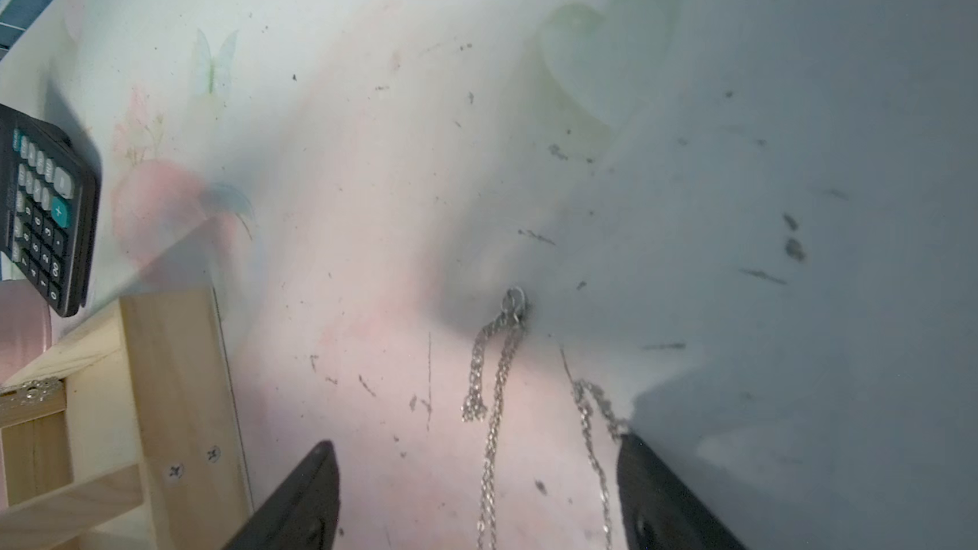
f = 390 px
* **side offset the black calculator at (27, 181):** Left by 0.345 meters
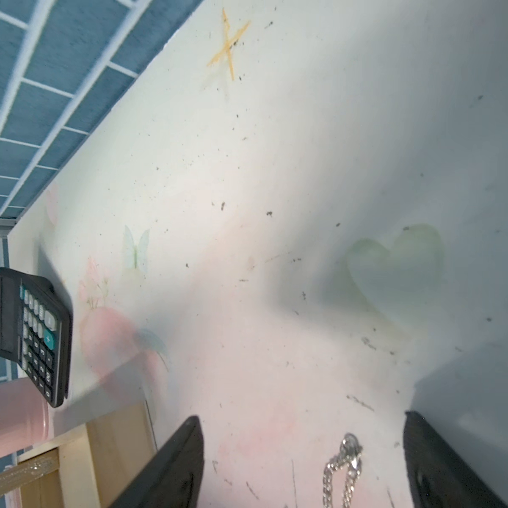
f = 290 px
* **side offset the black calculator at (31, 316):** Left by 0.314 meters
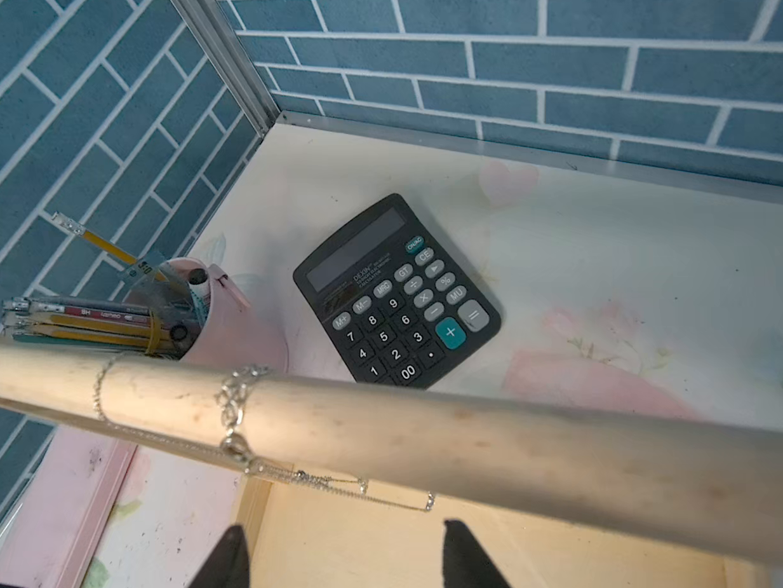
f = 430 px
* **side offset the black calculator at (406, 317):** Right by 0.057 meters
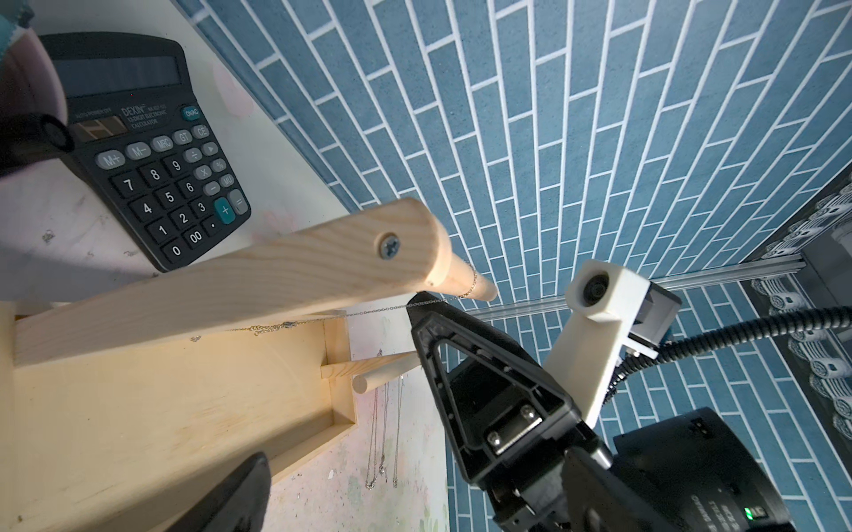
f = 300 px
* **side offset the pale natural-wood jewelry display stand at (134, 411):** Left by 0.199 meters
